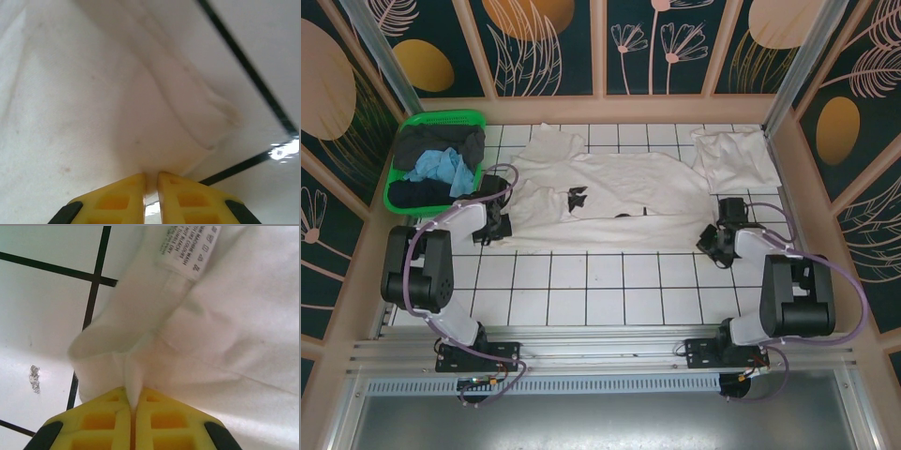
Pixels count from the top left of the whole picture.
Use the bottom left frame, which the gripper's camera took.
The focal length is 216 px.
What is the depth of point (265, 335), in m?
0.096
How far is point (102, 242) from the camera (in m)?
0.106
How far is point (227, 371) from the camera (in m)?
0.100
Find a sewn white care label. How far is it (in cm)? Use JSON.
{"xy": [189, 240], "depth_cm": 9.7}
